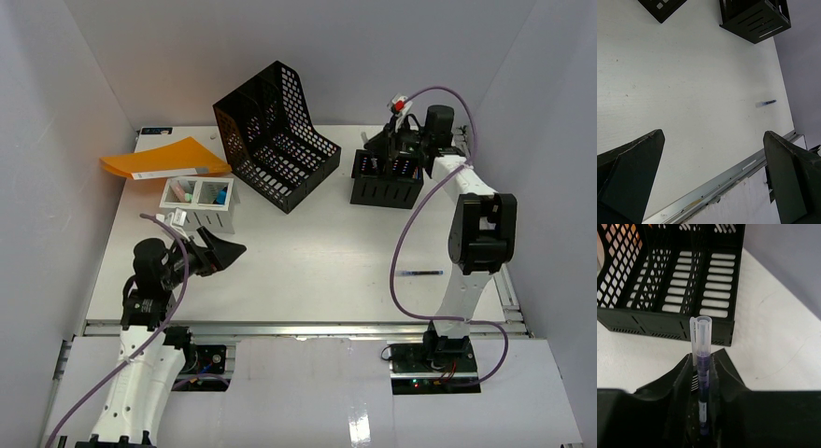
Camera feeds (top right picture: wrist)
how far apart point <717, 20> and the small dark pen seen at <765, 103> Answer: 30.1 cm
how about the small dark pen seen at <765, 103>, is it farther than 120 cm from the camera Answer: No.
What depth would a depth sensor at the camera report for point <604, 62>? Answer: Roughly 27.6 cm from the viewpoint.
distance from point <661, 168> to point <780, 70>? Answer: Estimated: 65.0 cm.
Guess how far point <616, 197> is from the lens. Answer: Looks like 8.6 cm.
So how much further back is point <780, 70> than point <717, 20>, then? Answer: Close to 26.5 cm.
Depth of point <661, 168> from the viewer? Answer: It's roughly 30.9 cm from the lens.
